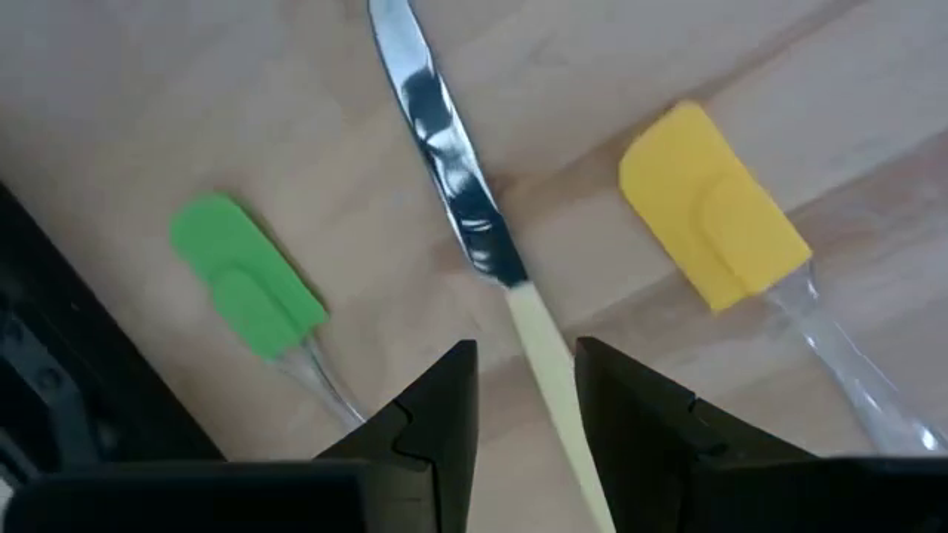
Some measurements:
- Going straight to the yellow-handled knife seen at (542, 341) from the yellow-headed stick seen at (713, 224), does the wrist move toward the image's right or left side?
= left
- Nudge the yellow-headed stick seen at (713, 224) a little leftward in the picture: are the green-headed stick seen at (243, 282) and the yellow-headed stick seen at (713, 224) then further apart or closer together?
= closer together
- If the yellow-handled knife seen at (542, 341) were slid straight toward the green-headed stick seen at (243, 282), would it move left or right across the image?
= left
